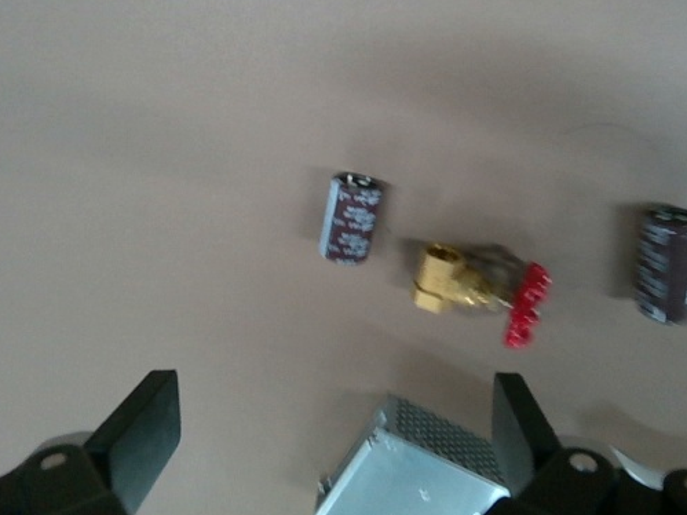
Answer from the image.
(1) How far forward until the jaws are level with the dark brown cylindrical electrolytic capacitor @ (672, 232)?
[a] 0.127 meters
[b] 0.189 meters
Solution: a
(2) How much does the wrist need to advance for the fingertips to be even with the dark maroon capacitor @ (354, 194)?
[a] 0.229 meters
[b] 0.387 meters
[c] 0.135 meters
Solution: c
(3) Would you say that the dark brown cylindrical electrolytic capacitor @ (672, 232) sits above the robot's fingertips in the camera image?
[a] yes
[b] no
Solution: a
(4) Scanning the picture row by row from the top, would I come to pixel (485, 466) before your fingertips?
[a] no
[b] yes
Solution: a
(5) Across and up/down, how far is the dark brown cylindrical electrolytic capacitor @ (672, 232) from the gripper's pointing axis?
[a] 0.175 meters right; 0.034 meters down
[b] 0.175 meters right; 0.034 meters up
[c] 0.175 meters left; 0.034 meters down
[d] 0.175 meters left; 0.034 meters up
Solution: b
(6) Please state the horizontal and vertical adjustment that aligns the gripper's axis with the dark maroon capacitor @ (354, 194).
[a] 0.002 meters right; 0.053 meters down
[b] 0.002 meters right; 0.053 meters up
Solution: b
